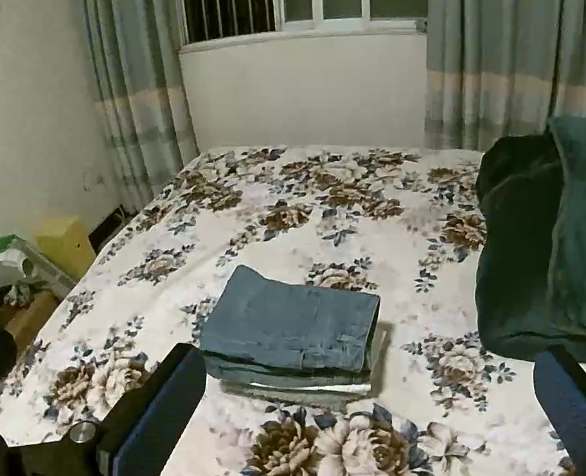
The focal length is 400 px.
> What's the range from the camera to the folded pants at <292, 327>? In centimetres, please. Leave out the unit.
72.7
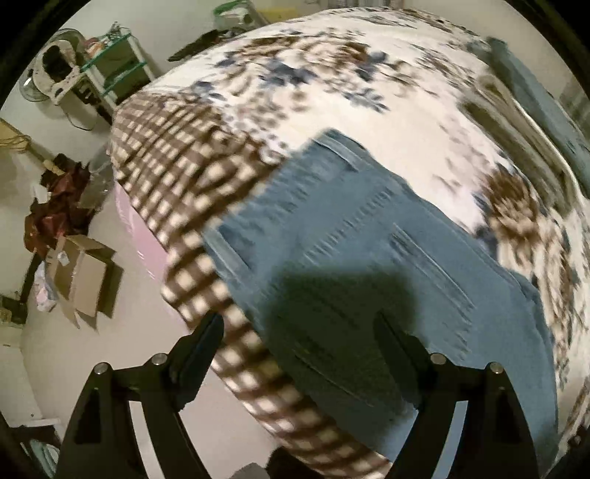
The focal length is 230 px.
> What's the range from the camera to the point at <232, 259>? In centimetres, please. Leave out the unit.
18.3
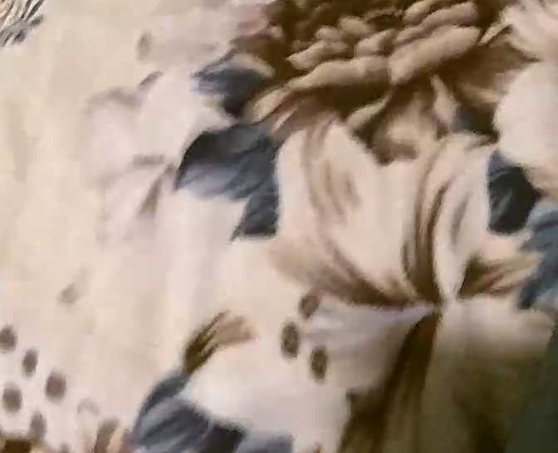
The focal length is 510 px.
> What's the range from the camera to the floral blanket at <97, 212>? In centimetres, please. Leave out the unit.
22.4
